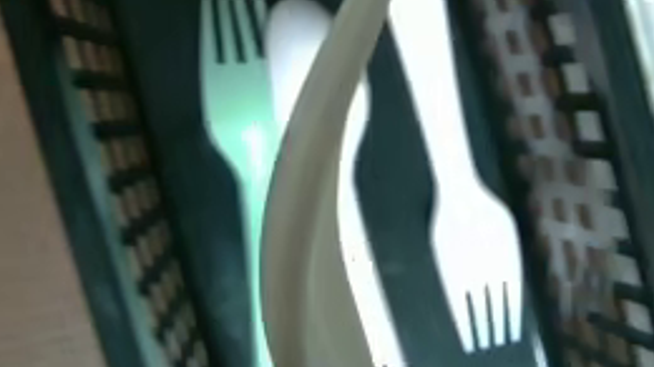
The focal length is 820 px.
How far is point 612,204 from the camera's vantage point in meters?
0.198

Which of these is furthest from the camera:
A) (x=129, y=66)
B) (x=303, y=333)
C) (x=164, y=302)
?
(x=129, y=66)

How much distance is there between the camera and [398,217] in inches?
10.27

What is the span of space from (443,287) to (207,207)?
0.079 metres

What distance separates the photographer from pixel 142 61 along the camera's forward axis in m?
0.245

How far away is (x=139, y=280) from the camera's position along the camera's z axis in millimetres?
187

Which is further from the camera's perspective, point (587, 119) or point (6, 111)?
point (6, 111)

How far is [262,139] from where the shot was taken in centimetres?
25.0

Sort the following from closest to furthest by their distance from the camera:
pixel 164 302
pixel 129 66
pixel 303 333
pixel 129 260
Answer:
1. pixel 303 333
2. pixel 129 260
3. pixel 164 302
4. pixel 129 66

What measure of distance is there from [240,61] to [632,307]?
5.13 inches

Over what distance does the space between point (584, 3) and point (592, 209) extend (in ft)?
0.183

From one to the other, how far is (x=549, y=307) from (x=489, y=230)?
1.24 inches

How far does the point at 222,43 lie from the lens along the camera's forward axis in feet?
0.810

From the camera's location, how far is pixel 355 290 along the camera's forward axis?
0.261 m

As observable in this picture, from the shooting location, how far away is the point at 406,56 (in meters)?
0.251

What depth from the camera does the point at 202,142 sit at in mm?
249

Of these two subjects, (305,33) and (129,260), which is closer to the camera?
(129,260)

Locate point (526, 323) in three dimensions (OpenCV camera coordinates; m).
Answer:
(0.065, 0.045, 0.268)

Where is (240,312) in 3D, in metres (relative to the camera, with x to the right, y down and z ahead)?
(-0.026, 0.039, 0.254)

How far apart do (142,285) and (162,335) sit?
1.5cm

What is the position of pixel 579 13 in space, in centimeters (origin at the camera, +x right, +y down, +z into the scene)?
(5.8, -3.9, 18.5)

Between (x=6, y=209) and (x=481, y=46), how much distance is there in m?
0.154

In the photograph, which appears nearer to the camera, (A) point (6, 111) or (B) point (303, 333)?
(B) point (303, 333)
